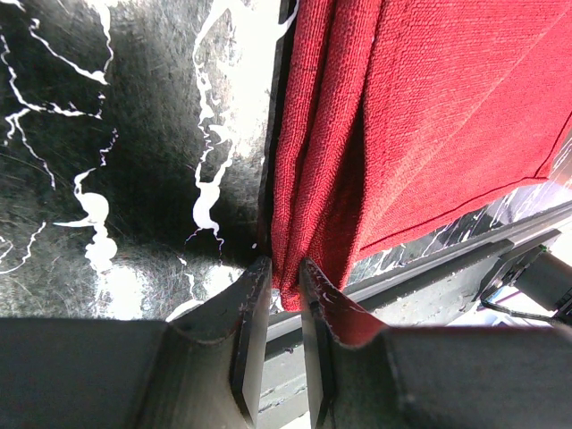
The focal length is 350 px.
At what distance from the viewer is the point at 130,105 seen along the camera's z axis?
0.274 feet

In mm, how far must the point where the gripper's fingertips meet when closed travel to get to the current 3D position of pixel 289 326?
75

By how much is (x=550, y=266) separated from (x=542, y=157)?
0.828 feet

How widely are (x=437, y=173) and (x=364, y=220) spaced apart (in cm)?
7.6

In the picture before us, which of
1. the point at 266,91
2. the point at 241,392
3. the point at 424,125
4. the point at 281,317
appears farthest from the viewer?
the point at 281,317

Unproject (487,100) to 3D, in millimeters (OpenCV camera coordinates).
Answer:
(98, -58, 169)

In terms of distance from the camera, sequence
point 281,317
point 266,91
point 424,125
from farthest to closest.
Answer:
1. point 281,317
2. point 424,125
3. point 266,91

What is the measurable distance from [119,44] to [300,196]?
70 mm

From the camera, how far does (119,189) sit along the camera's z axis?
9.4cm

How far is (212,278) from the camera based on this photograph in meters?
0.138

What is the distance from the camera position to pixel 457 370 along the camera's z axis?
0.102 ft

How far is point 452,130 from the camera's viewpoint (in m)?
0.147

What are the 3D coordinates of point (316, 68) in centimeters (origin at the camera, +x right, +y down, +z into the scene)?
(0.8, -4.3, 9.9)

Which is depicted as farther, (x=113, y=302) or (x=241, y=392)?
(x=113, y=302)

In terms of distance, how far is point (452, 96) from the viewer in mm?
133

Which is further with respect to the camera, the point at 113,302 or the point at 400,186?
the point at 400,186

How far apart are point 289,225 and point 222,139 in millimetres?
42

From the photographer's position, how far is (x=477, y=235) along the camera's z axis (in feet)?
1.021

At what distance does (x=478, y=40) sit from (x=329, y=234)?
0.090 metres

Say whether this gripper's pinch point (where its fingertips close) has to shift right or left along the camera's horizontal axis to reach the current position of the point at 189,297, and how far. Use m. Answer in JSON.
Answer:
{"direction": "left", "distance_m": 0.036}

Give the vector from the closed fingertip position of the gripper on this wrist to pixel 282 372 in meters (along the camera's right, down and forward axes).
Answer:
(-0.001, 0.083, 0.080)

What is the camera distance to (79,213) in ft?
0.301

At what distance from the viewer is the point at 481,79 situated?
5.48 inches

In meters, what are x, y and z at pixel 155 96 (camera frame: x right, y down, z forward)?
(-0.033, -0.030, 0.086)

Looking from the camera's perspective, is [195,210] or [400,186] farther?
[400,186]

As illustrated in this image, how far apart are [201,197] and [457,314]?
0.418 m

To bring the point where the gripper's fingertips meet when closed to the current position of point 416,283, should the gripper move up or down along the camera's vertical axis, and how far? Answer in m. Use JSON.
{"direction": "down", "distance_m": 0.038}
